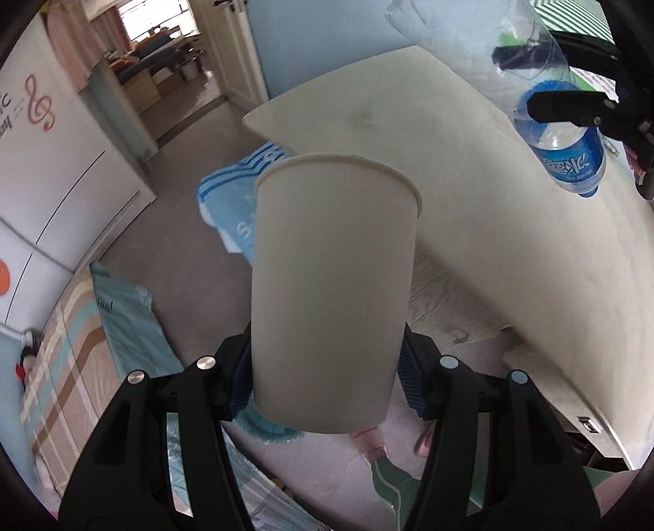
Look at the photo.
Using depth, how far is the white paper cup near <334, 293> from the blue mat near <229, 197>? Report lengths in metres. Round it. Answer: about 0.68 m
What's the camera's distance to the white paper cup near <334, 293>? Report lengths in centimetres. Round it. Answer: about 7 cm
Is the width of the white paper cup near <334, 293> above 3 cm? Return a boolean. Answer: true
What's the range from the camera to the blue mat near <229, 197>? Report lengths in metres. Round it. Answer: about 0.67 m
